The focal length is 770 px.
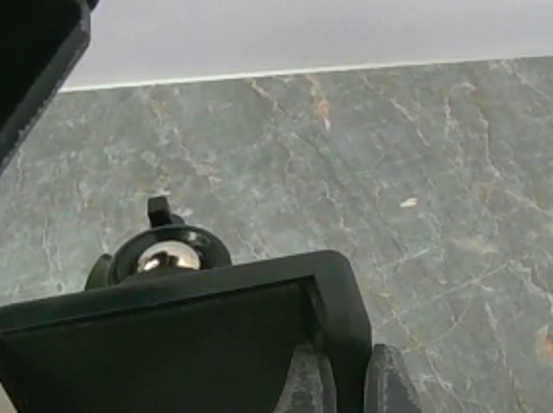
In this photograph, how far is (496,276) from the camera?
1.264 feet

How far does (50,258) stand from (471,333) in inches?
9.38

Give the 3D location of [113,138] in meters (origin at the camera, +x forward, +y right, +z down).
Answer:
(0.529, -0.106, -0.044)

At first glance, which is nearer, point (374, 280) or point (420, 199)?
point (374, 280)

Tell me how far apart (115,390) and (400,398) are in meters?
0.06

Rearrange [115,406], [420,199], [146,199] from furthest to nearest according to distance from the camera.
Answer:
[146,199], [420,199], [115,406]

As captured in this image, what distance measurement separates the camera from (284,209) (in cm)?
45.0

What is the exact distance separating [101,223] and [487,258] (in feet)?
0.73

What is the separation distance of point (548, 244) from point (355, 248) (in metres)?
0.10

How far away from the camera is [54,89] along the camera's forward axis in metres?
0.09

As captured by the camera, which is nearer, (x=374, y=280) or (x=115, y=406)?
(x=115, y=406)

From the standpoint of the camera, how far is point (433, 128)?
19.18 inches

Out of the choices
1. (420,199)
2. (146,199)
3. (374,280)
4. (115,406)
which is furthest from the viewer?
(146,199)

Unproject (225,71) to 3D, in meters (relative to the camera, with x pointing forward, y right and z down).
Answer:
(0.654, -0.040, -0.110)

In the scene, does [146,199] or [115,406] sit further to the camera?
[146,199]

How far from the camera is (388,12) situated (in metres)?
0.61

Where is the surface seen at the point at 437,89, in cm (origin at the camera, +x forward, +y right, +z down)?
(52.1, 11.0, -7.9)

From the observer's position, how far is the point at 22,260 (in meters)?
0.45

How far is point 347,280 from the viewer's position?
0.14 m

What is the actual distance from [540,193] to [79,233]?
0.27 m

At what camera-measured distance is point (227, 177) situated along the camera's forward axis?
480 mm

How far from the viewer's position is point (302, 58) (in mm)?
638
